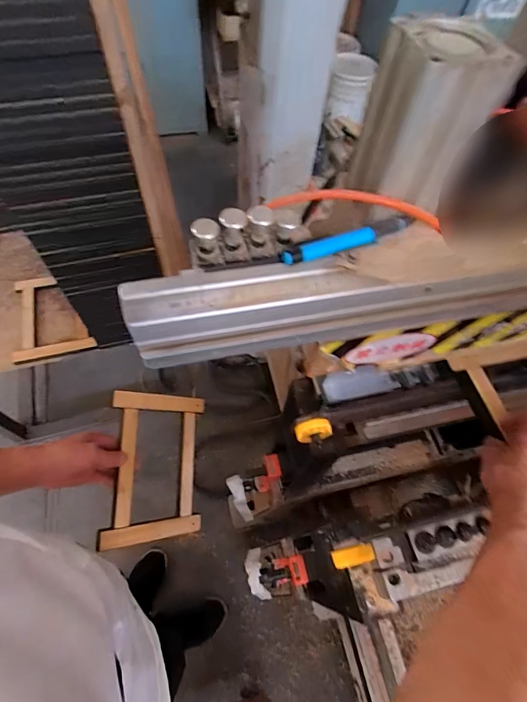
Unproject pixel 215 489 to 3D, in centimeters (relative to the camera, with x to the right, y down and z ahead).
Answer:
(-18.5, 53.5, 142.7)

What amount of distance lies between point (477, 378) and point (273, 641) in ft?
4.013

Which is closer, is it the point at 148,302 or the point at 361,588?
the point at 148,302

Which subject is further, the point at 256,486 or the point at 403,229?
the point at 256,486

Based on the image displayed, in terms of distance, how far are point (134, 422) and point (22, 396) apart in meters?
1.203

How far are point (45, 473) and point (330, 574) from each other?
0.615 metres

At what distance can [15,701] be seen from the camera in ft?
0.650

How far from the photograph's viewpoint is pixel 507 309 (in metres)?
0.394

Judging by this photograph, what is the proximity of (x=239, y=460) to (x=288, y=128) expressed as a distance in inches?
45.13

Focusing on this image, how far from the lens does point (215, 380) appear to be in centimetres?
168.9

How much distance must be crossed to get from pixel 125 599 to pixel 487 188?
0.585 metres

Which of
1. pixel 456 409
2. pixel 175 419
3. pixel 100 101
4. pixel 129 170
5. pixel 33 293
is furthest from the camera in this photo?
pixel 175 419

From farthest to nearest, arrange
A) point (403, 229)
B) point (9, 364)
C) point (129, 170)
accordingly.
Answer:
point (9, 364)
point (129, 170)
point (403, 229)

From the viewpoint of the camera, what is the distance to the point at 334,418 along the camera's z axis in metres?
0.524

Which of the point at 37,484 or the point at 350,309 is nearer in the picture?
the point at 350,309

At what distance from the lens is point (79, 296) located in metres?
0.723

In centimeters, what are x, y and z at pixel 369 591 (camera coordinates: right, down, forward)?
(13.6, 31.0, 47.2)

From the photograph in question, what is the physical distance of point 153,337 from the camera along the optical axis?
0.294 meters

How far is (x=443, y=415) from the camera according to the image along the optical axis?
0.674 metres

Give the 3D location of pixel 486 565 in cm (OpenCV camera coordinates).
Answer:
(19.3, 18.6, 31.8)

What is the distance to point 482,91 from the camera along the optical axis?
237 mm

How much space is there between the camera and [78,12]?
0.386 m

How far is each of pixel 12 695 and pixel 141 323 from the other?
0.738 feet
